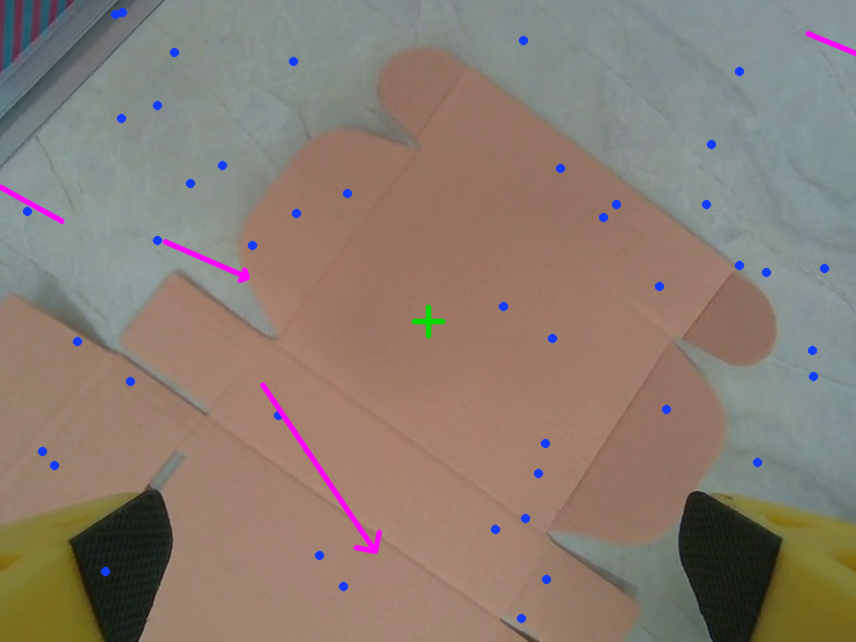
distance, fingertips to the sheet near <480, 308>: 14.2 cm
